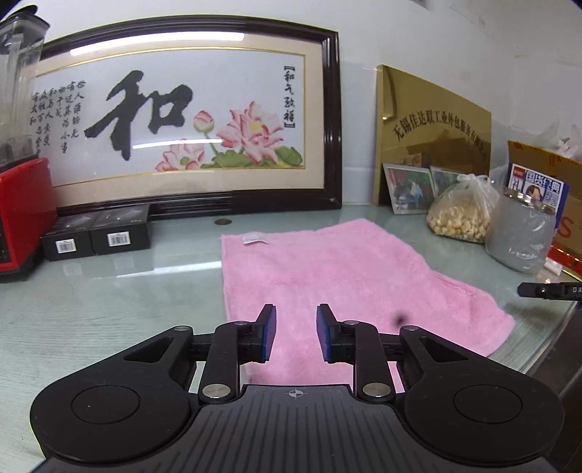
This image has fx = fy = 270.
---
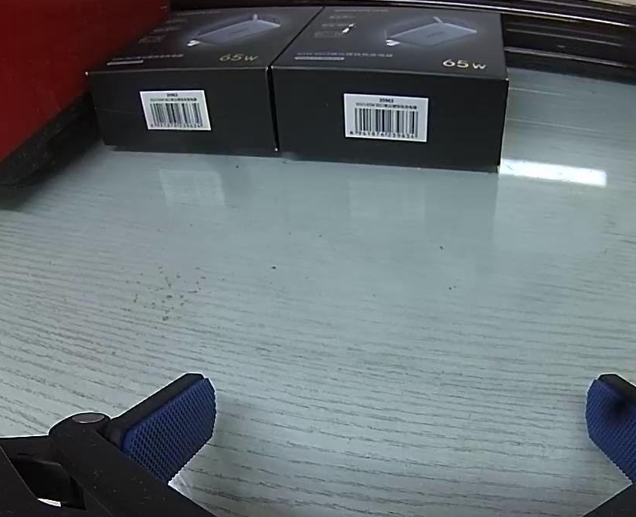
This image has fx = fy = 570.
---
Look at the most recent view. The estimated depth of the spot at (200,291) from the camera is 20 cm.
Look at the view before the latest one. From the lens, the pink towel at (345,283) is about 33 cm away.
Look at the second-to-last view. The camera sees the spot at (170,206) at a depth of 50 cm.
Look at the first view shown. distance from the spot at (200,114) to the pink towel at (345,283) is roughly 44 cm
